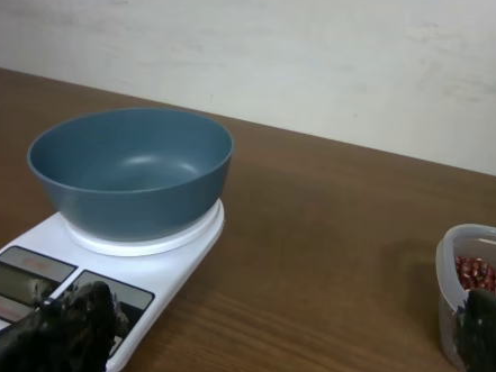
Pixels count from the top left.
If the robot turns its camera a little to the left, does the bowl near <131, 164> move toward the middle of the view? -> Yes
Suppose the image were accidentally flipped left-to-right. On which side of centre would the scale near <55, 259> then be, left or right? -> Right
